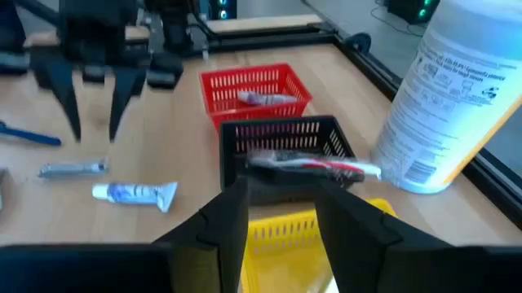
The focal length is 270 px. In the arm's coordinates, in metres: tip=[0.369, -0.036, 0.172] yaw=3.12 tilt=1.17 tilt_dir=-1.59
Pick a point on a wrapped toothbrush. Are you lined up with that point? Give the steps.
Wrapped toothbrush: pixel (314, 165)
Where the gripper would land if lowered straight down: below the image
Offset right in the image ≈ 0.053 m
Offset up in the image ≈ 0.137 m
Image right, in the arm's axes = (cos(yaw), sin(yaw)) = (cos(3.12), sin(3.12)) = (-1.000, 0.022)
Image up, in the arm's axes = (-sin(yaw), cos(yaw)) = (-0.022, -1.000)
Move = offset right × image right + offset up × image up = 0.053 × (-1.000, 0.022) + 0.137 × (-0.022, -1.000) = (-0.056, -0.136) m
New position = tip + move = (0.369, -0.036) + (-0.056, -0.136) = (0.313, -0.172) m
Distance to move = √((-0.056)² + (-0.136)²) = 0.147 m
Lined up (within 0.02 m)? 0.147 ≥ 0.02, so no
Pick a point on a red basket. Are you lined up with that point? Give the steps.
Red basket: pixel (257, 88)
Where the gripper would land if lowered straight down: below the image
Offset right in the image ≈ -0.015 m
Offset up in the image ≈ 0.338 m
Image right, in the arm's axes = (cos(yaw), sin(yaw)) = (cos(3.12), sin(3.12)) = (-1.000, 0.022)
Image up, in the arm's axes = (-sin(yaw), cos(yaw)) = (-0.022, -1.000)
Move = offset right × image right + offset up × image up = -0.015 × (-1.000, 0.022) + 0.338 × (-0.022, -1.000) = (0.008, -0.338) m
New position = tip + move = (0.369, -0.036) + (0.008, -0.338) = (0.377, -0.374) m
Distance to move = √(0.008² + (-0.338)²) = 0.338 m
Lined up (within 0.02 m)? 0.338 ≥ 0.02, so no
